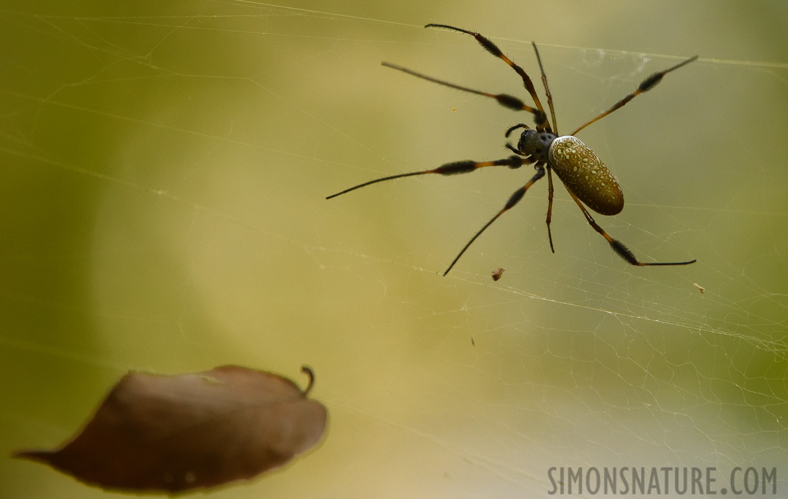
The depth at the brown dry leaf is 13.9 cm.
Seen from the camera, point 268,397 lies at a depth of 15.3 cm.
The 3D distance between the brown dry leaf at pixel 191,431 and point 248,412 comes to 1.5 cm.
The z-distance from the camera to point 167,415 is 13.9 cm.
Point 268,397 lies at a distance from point 167,415 of about 2.7 cm.
From where the picture was taken, point 248,412 is about 14.7 cm away.
